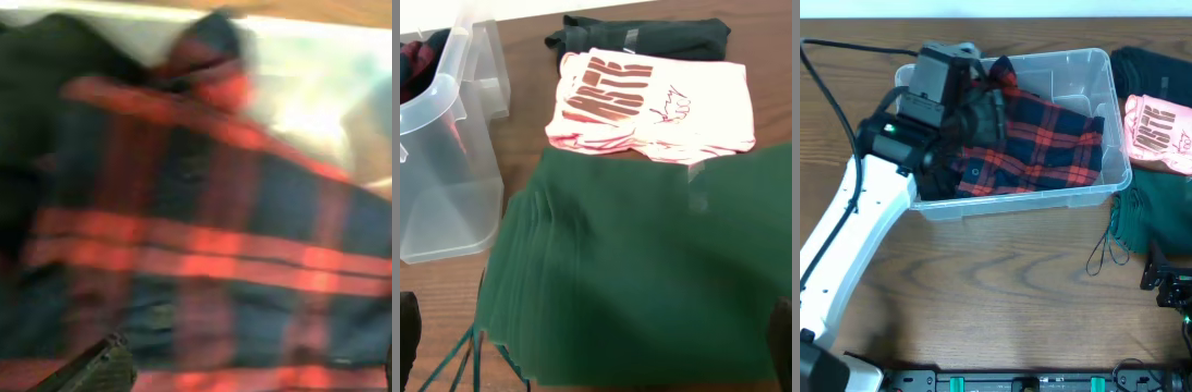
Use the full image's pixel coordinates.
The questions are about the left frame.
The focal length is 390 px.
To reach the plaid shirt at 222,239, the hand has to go left.
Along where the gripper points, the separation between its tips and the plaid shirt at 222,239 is 11 cm.
